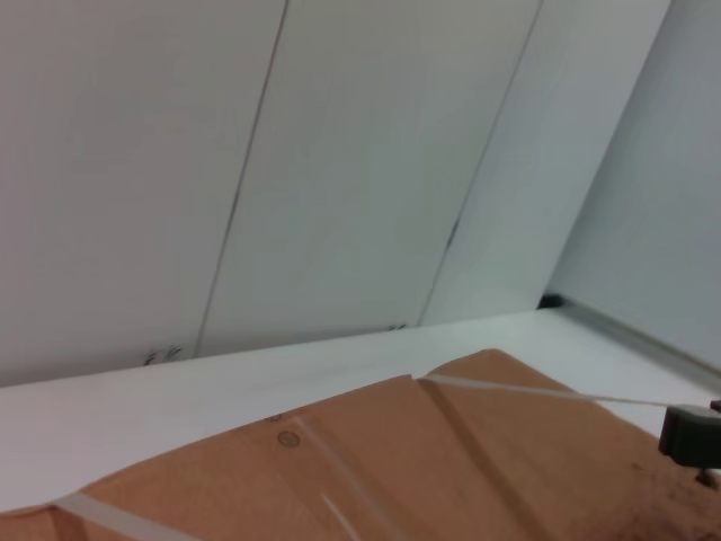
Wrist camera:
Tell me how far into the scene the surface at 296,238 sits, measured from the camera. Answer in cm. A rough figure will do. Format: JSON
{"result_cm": 67}

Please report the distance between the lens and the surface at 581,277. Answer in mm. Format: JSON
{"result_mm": 1101}

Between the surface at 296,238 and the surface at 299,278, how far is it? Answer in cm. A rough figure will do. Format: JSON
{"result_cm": 5}

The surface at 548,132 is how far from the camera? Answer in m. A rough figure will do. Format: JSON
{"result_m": 0.89}

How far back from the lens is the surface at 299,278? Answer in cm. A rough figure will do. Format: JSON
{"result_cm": 70}

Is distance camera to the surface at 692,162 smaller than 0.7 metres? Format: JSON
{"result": false}

